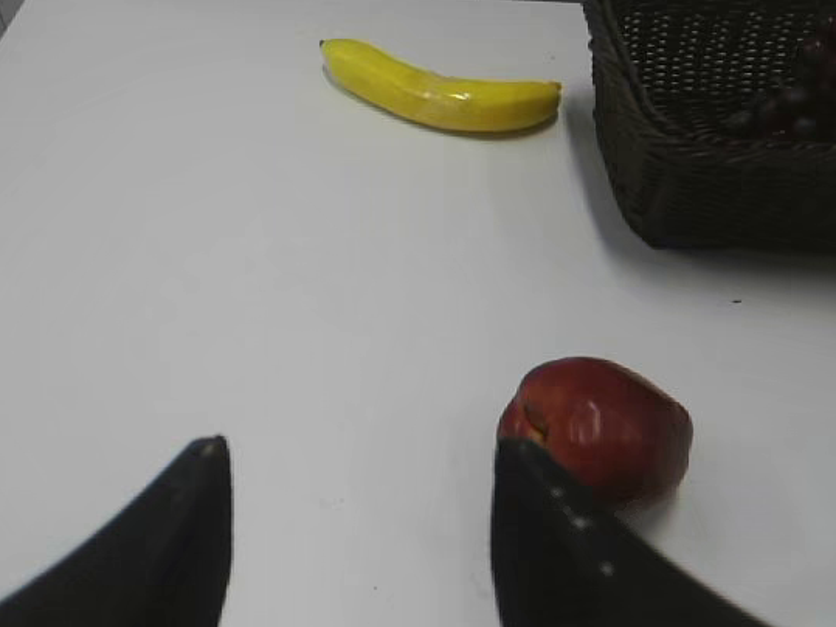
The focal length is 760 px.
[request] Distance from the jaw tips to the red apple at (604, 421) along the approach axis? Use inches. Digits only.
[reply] 7.1
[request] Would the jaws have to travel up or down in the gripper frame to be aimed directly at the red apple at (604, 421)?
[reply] down
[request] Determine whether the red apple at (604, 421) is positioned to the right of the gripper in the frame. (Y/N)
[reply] Y
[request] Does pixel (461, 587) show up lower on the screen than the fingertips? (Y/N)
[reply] Y
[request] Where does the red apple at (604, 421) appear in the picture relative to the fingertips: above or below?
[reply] above
